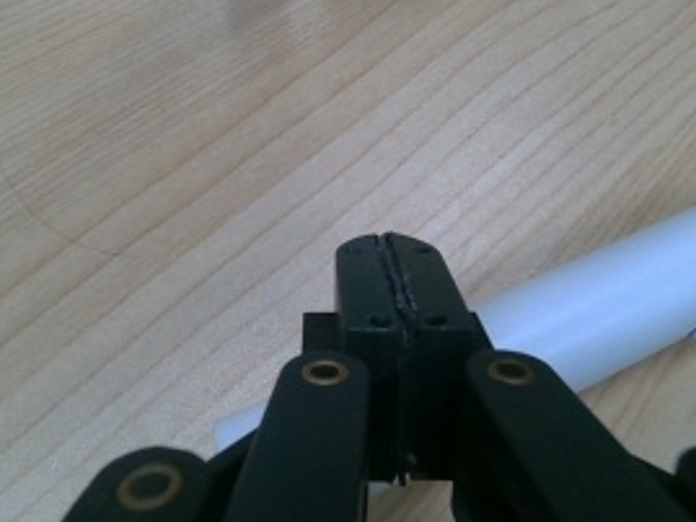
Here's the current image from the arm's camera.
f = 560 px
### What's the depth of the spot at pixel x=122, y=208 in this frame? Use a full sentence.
The spot at pixel x=122, y=208 appears at a camera distance of 13.9 cm.

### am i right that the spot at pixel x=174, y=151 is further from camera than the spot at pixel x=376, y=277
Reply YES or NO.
YES.

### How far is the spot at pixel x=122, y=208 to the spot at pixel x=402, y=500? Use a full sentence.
The estimated distance from the spot at pixel x=402, y=500 to the spot at pixel x=122, y=208 is 9.6 cm.

